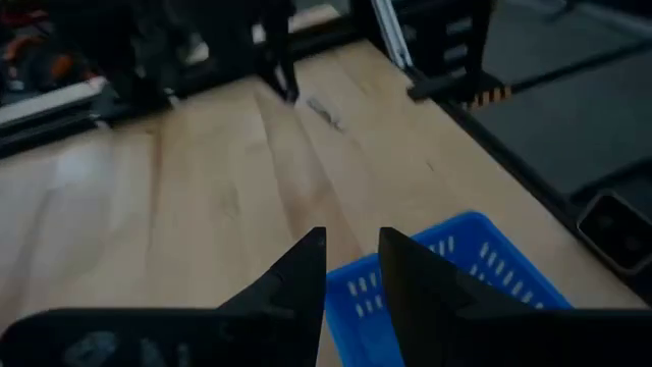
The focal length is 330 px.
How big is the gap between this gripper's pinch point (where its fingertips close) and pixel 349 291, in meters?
0.104

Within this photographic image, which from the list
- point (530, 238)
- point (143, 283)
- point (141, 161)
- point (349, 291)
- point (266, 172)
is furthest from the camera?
point (141, 161)

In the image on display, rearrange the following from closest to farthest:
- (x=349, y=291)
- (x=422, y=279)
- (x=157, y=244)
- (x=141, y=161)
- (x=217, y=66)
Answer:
(x=422, y=279), (x=349, y=291), (x=157, y=244), (x=141, y=161), (x=217, y=66)

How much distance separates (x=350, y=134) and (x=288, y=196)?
0.342ft

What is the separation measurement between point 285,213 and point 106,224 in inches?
7.68

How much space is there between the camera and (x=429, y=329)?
0.225ft

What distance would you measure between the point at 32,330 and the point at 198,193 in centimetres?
33.2

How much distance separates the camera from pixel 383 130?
361 mm

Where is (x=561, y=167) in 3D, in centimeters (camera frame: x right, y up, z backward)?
(92.5, 7.4, -129.4)

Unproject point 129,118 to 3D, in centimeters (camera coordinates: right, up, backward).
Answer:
(-28.7, 9.8, -47.4)

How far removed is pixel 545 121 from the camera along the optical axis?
148.4cm

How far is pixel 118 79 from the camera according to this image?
1.445 feet

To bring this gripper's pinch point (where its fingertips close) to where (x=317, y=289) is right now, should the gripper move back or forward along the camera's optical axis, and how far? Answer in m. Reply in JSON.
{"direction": "back", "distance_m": 0.036}

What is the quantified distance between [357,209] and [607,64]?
6.681 ft

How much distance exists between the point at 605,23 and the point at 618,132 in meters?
0.996

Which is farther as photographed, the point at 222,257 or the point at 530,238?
the point at 222,257

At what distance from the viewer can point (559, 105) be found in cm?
153.3

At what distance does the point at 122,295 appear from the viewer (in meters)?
0.279

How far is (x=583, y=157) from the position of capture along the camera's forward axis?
1309 mm

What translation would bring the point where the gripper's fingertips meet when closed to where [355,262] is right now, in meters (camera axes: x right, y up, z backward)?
(0.006, -0.027, -0.089)

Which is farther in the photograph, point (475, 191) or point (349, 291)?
point (475, 191)

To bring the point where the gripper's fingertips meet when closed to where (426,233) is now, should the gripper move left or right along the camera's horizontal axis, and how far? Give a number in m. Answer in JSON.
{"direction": "right", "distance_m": 0.050}

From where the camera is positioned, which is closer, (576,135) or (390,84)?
(390,84)

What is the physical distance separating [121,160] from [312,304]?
0.435 m

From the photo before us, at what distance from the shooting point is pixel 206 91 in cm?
49.6

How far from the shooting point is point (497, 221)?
0.860ft

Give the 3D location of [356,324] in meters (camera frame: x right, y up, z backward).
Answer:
(0.019, -0.093, -0.222)
